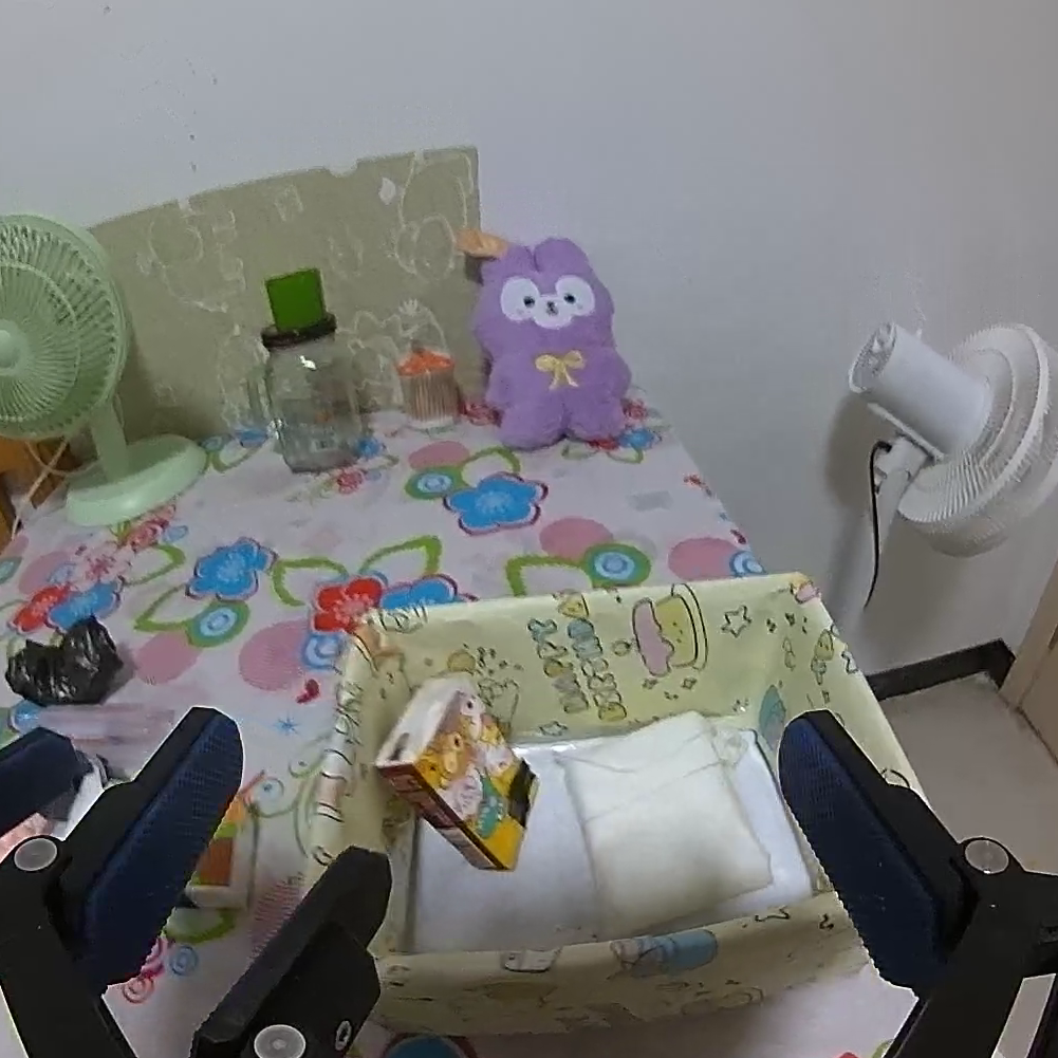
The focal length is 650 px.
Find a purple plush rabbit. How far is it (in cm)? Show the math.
Pixel: (555, 355)
Edge pixels: (487, 355), (611, 333)
Apparent span = √((611 - 487)² + (355 - 333)²) = 126 px
True span ≈ 12.1 cm
Distance = focal length · true span / apparent span = 650 · 12.1 / 126 = 62.4 cm
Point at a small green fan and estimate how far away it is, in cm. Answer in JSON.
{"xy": [33, 355], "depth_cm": 42.9}
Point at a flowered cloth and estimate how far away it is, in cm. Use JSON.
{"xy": [514, 524], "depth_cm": 50.5}
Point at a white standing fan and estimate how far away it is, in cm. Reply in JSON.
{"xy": [979, 440], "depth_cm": 57.1}
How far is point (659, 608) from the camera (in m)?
0.27
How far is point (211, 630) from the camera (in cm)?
42.2
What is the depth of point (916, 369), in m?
0.57
